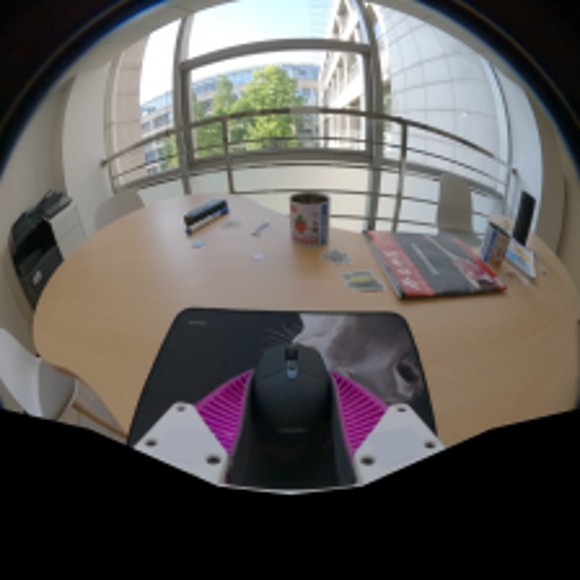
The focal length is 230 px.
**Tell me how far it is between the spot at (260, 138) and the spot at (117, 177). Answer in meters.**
About 1.504 m

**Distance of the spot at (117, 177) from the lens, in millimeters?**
About 1517 mm

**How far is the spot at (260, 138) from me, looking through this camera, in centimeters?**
About 137.7 cm

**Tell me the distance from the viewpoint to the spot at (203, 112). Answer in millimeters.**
About 1272 mm

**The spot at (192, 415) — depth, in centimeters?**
About 8.6 cm

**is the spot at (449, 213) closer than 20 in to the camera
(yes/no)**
No

